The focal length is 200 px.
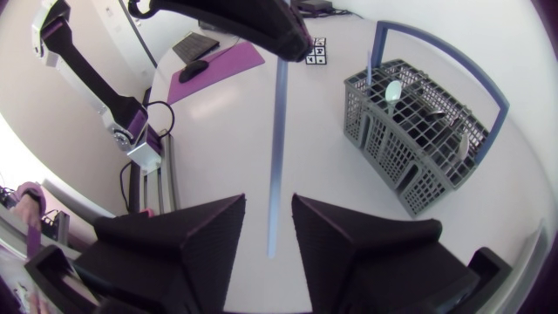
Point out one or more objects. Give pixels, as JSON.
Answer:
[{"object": "shaft", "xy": [278, 131]}]

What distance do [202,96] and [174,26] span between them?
225.0 cm

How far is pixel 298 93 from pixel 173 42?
2503 millimetres

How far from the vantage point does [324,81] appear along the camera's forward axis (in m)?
0.468

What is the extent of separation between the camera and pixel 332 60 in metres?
0.522

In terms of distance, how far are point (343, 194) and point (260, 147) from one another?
0.592ft

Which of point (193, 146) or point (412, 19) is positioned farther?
point (412, 19)

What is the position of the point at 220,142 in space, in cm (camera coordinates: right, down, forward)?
(-11.0, -0.9, 42.0)

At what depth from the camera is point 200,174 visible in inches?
14.98

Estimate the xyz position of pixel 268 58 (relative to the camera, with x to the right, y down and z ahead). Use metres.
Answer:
(-0.007, -0.292, 0.606)

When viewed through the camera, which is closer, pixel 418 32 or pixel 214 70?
pixel 418 32

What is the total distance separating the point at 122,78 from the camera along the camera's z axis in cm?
196.1

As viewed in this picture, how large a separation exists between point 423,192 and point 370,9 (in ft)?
2.798

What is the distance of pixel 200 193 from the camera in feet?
1.156

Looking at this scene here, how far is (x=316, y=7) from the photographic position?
2.571 ft

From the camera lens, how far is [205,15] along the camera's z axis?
0.067 meters

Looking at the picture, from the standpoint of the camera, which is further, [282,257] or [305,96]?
[305,96]

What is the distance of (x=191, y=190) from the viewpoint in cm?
36.1
